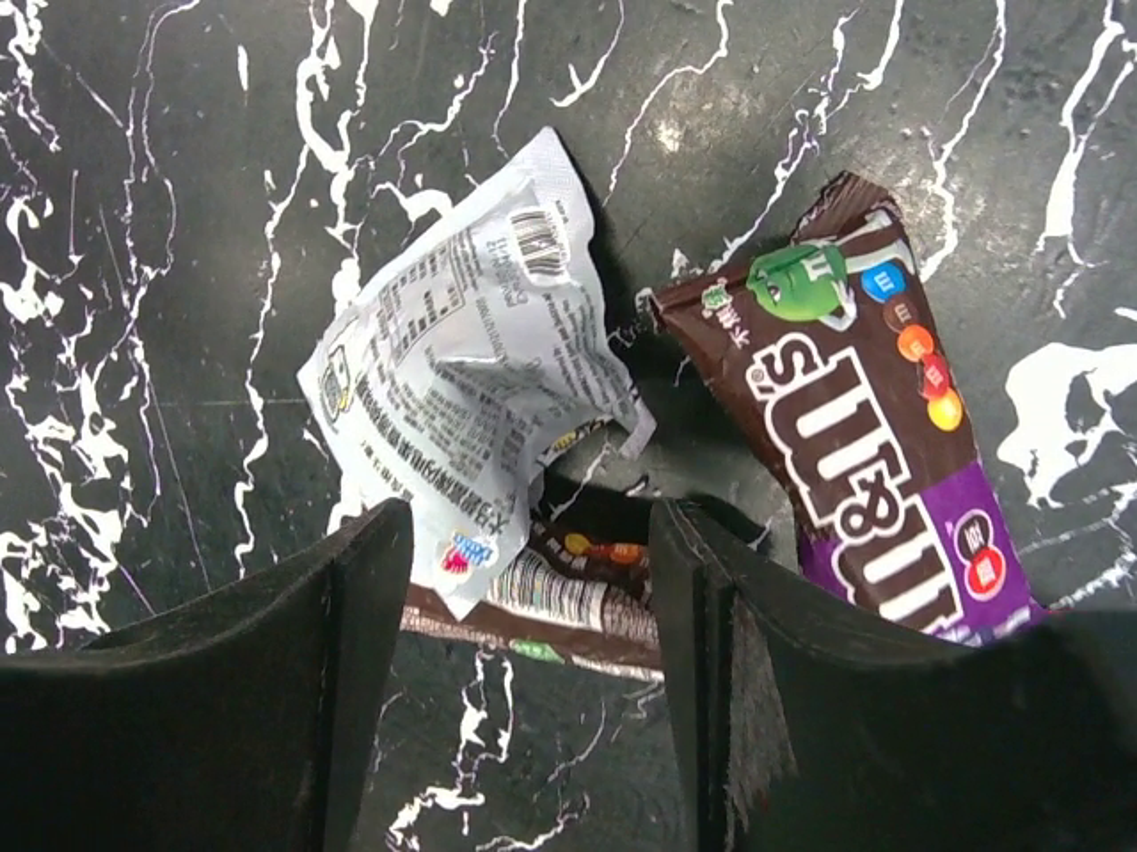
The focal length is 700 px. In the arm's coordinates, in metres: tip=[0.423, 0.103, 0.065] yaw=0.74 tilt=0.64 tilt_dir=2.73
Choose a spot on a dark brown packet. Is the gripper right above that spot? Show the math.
Dark brown packet: at (578, 583)
Spot straight below the gripper: (586, 443)
Offset right in the picture ≈ 0.006 m
Offset up in the picture ≈ -0.026 m
Picture right, in the arm's axes = (cos(yaw), sin(yaw)) = (cos(0.74), sin(0.74)) = (0.738, 0.674)
Picture up, in the arm's axes = (-sin(yaw), cos(yaw)) = (-0.674, 0.738)
Move = offset right × picture right + offset up × picture up = 0.006 × (0.738, 0.674) + (-0.026) × (-0.674, 0.738) = (0.022, -0.015) m
Goal = tip + move = (0.423, 0.103) + (0.022, -0.015) = (0.445, 0.088) m
Length of the move = √(0.022² + (-0.015)²) = 0.027 m
Lined up (within 0.02 m)? 0.027 ≥ 0.02, so no
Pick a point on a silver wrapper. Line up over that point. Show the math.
Silver wrapper: at (466, 414)
Spot straight below the gripper: (586, 443)
Offset right in the picture ≈ -0.018 m
Offset up in the picture ≈ 0.017 m
Picture right, in the arm's axes = (cos(yaw), sin(yaw)) = (cos(0.74), sin(0.74)) = (0.738, 0.674)
Picture up, in the arm's axes = (-sin(yaw), cos(yaw)) = (-0.674, 0.738)
Move = offset right × picture right + offset up × picture up = -0.018 × (0.738, 0.674) + 0.017 × (-0.674, 0.738) = (-0.025, 0.000) m
Goal = tip + move = (0.423, 0.103) + (-0.025, 0.000) = (0.398, 0.103) m
Length of the move = √((-0.025)² + 0.000²) = 0.025 m
Lined up already (within 0.02 m)? 0.025 ≥ 0.02, so no
